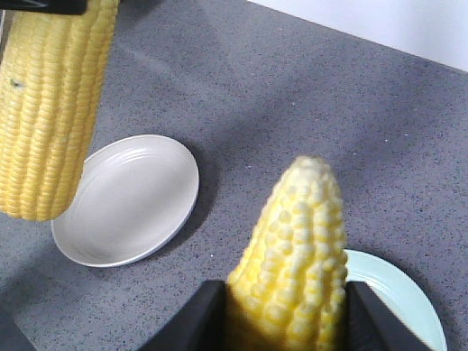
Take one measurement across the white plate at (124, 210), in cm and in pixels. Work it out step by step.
Real span ≈ 19.8 cm
Endpoints: (94, 266), (165, 137)
Apparent span = sqrt((165 - 94)^2 + (266 - 137)^2) = 147 px
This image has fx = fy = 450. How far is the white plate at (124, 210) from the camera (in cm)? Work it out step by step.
Distance from the camera = focal length * real span / apparent span = 450 * 19.8 / 147 = 60.6 cm
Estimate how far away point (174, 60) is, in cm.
74.9
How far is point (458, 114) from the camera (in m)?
0.552
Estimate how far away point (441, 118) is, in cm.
55.3
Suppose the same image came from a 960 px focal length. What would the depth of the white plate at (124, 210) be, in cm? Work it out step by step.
Distance from the camera = focal length * real span / apparent span = 960 * 19.8 / 147 = 129.3 cm
